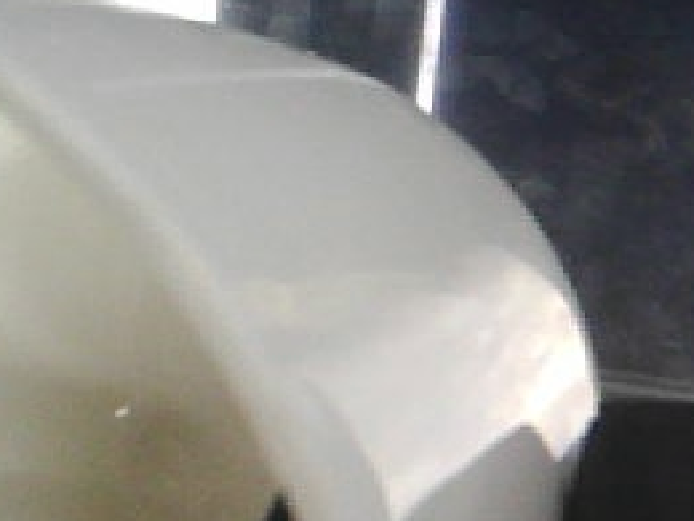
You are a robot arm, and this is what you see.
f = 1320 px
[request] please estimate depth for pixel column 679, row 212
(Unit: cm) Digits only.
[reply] 39.2
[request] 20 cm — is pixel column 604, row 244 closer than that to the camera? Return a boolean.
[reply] False
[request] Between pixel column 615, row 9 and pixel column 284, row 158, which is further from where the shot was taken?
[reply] pixel column 615, row 9
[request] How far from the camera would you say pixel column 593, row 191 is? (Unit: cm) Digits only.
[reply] 40.2
